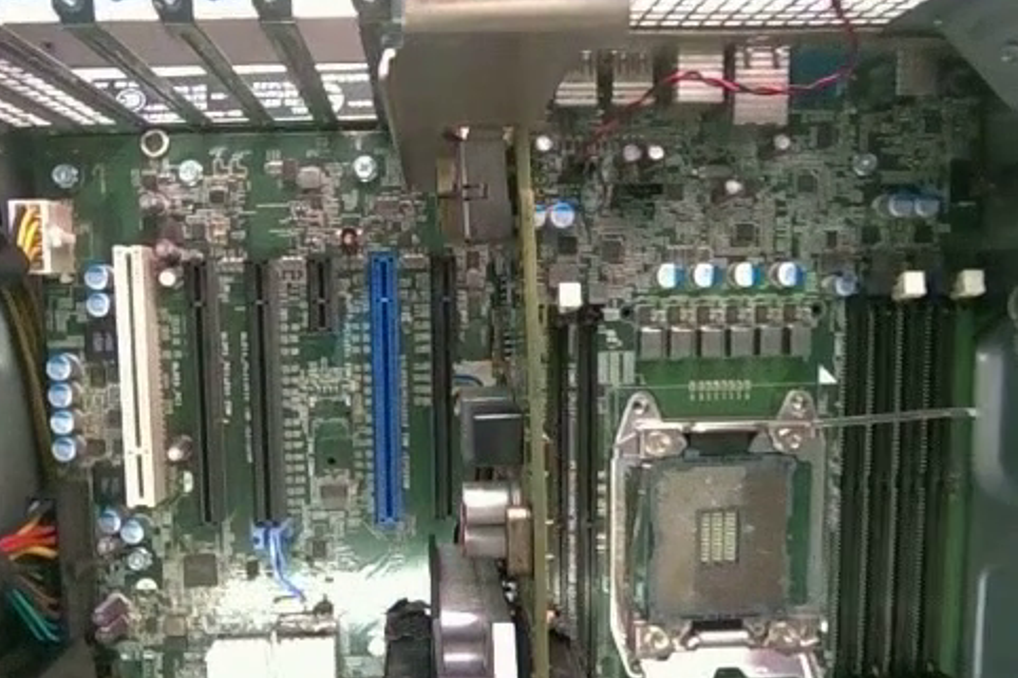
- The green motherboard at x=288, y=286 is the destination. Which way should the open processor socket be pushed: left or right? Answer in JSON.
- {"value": "left"}
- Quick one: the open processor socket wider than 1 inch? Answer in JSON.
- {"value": true}
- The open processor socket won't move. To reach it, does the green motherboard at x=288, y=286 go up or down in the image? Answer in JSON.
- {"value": "down"}
